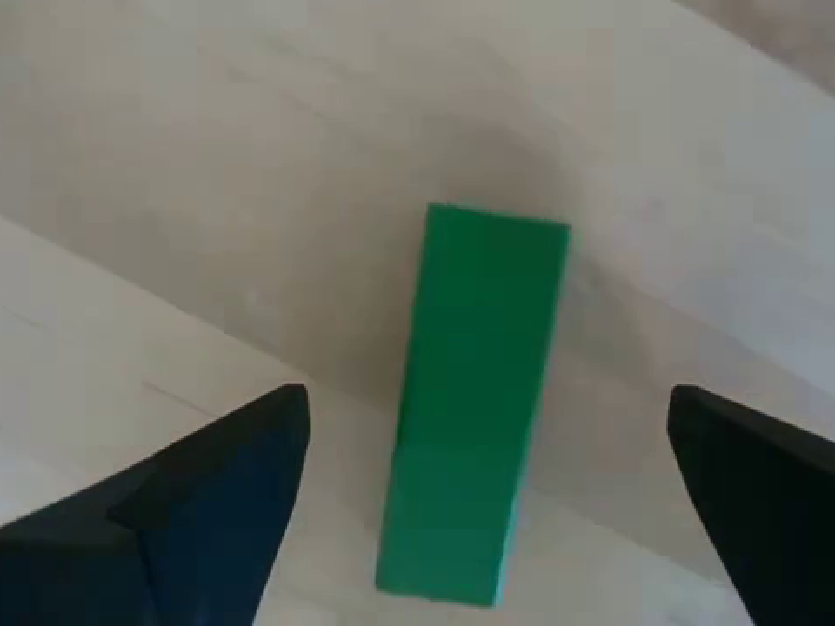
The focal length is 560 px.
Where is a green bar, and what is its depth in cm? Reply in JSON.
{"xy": [474, 400], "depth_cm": 9.9}
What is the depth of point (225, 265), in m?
0.115
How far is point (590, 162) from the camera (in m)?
0.107
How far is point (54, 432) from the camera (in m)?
0.125
